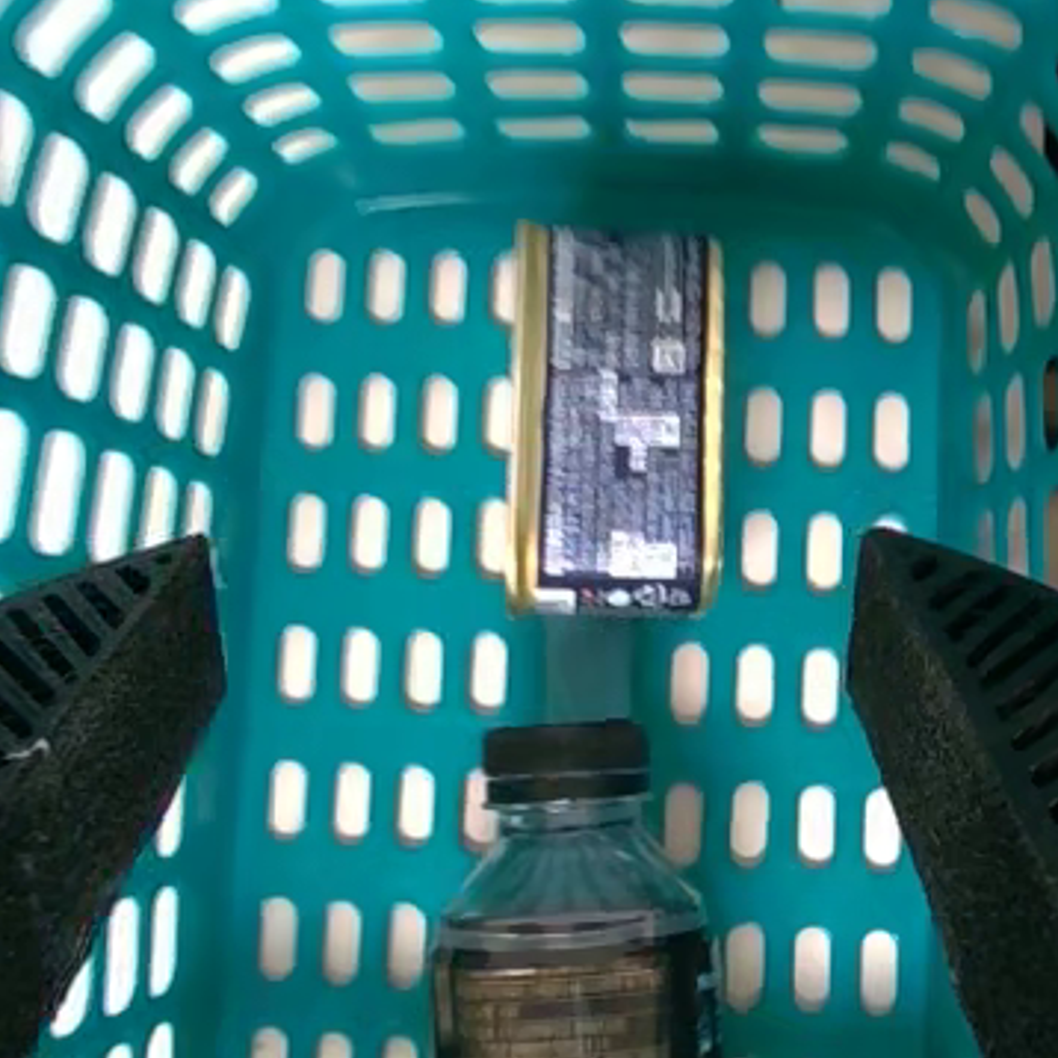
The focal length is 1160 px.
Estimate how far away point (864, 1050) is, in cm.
31.5
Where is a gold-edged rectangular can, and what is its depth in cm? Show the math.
Position in the image: (616, 474)
Opposite edges: (612, 612), (622, 234)
Size in pixels = sqrt((622 - 612)**2 + (612 - 234)**2) = 378 px
True size ~ 9.1 cm
Distance = focal length * true size / size in pixels = 1160 * 9.1 / 378 = 27.9 cm
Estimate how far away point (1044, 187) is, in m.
0.267
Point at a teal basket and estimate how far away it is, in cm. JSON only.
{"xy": [96, 199], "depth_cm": 26.0}
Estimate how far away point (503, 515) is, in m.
0.334
